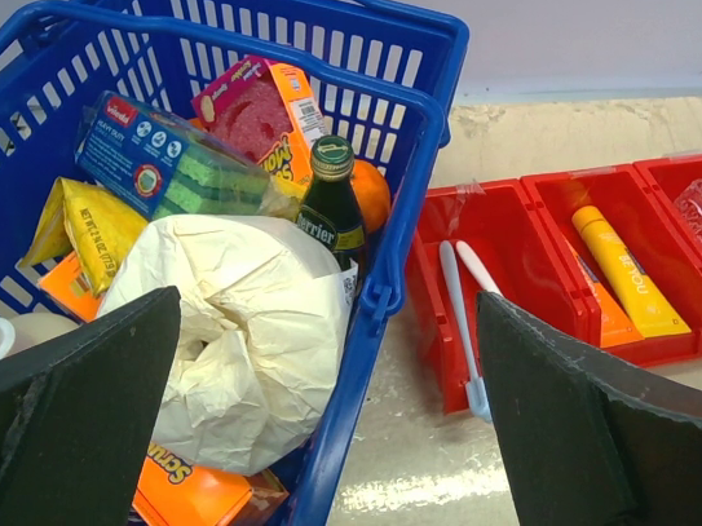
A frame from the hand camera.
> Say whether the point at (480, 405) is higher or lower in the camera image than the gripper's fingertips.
lower
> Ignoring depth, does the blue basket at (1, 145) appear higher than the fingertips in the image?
yes
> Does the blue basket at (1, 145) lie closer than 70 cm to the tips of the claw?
yes
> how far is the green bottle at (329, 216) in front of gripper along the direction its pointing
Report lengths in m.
about 0.152 m
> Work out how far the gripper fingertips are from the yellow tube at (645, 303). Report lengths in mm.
about 388 mm
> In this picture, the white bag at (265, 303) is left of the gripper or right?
left
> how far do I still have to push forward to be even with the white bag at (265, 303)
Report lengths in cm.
about 3.7 cm
